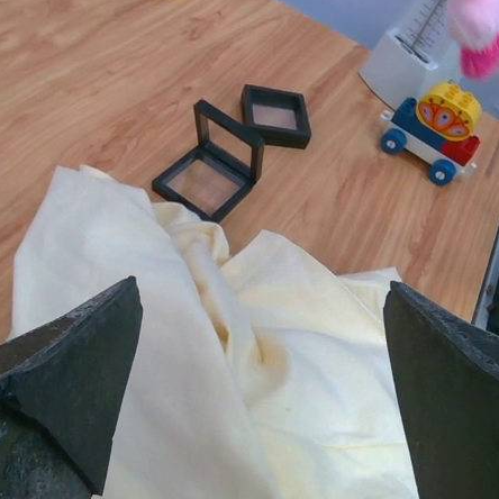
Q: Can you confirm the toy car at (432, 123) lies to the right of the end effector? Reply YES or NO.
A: YES
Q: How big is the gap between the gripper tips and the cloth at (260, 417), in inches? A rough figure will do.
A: 4in
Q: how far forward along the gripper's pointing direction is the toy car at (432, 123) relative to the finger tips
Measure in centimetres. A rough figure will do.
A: 34cm
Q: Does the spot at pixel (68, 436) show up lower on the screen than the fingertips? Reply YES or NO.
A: YES
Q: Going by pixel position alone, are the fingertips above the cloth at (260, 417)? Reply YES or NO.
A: YES
